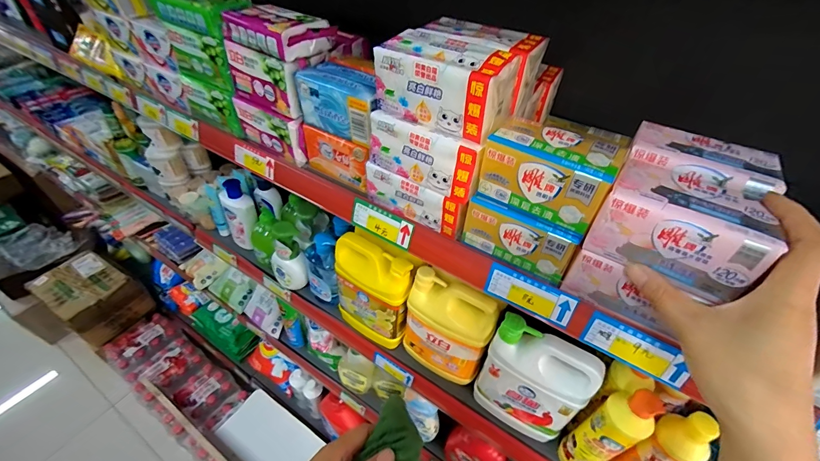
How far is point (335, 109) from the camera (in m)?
0.379
